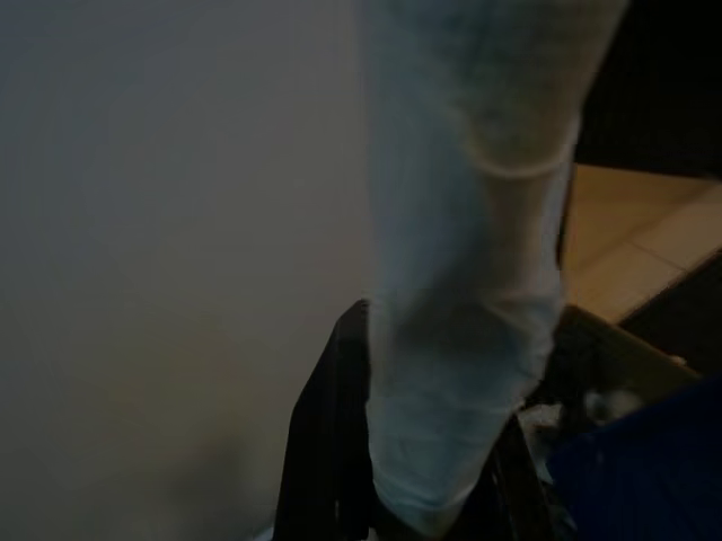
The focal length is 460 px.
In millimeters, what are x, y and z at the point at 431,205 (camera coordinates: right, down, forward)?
(8, -8, 57)

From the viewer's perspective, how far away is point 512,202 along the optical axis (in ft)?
0.18

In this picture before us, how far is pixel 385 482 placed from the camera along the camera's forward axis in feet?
0.21

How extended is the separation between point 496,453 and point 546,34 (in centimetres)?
5.4

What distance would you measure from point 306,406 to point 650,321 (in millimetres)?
991

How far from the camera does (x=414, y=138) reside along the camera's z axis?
55mm

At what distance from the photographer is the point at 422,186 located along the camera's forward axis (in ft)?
0.18

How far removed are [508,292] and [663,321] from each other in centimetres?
99.7

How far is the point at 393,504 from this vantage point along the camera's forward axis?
64 millimetres

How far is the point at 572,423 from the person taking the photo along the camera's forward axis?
2.317 ft

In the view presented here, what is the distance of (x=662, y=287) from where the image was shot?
928 mm

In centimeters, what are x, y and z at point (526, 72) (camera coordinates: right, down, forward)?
(1.7, -2.1, 5.0)

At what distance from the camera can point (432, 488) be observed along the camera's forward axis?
6.3 centimetres
